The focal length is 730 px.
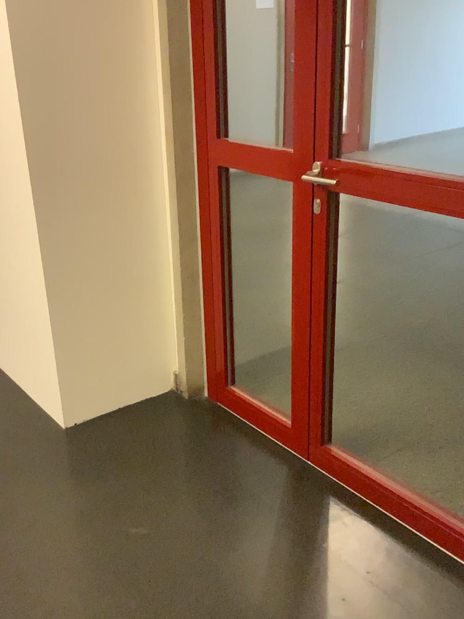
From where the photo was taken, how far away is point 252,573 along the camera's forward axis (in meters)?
2.10

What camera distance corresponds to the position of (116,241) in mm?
2785

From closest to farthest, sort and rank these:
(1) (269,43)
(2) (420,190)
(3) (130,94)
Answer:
(2) (420,190)
(3) (130,94)
(1) (269,43)

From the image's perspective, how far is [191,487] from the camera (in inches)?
98.3

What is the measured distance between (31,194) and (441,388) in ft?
6.10

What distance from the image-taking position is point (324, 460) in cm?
250

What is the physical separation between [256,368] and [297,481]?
90cm

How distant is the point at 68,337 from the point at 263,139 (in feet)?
3.76

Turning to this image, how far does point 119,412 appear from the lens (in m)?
2.99

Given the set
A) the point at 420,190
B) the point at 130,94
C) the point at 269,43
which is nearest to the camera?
the point at 420,190

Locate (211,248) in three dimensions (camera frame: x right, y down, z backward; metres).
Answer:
(-0.08, -0.23, -2.77)

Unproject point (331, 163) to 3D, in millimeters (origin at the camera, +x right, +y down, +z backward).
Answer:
(296, -436, -2186)

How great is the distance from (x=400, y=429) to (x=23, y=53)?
6.30 feet

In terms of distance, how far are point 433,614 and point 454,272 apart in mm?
2783

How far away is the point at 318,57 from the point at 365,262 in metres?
2.63

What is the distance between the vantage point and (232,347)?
11.2 feet

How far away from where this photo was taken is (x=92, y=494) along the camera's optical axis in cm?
247

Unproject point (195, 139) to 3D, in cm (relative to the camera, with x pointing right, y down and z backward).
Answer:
(-13, -61, -259)

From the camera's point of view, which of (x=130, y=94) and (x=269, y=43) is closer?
(x=130, y=94)

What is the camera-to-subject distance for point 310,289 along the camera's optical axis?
2339 mm

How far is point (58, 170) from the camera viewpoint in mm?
2543

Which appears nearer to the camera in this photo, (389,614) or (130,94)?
(389,614)
